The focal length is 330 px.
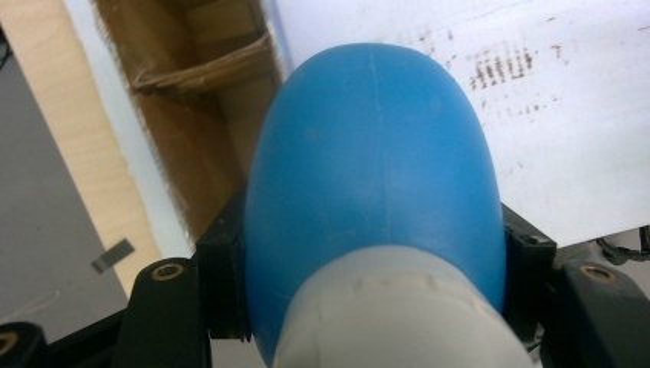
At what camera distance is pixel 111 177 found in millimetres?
406

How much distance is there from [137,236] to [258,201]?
1.374 ft

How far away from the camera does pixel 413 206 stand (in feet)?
0.22

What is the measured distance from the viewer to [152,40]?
259 millimetres

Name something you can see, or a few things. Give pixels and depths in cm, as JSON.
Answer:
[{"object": "bottle", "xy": [374, 177], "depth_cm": 6.9}]

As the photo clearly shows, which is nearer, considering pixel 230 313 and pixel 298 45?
pixel 230 313

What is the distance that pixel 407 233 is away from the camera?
66 millimetres

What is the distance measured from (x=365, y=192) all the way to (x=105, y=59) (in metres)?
0.42

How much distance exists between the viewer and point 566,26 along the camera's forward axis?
367 mm

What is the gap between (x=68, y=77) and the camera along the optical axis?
381 millimetres

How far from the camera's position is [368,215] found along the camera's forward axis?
6.7cm

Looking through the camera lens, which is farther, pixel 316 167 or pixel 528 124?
pixel 528 124

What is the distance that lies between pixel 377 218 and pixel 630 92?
1.578 ft

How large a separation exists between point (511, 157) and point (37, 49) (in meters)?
0.56

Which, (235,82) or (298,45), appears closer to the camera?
(235,82)

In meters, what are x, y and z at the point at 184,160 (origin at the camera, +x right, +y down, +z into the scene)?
(-0.110, -0.018, 0.261)

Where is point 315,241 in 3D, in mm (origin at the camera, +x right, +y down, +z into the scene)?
(-2, 12, 68)

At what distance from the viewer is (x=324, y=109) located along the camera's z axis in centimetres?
7.5
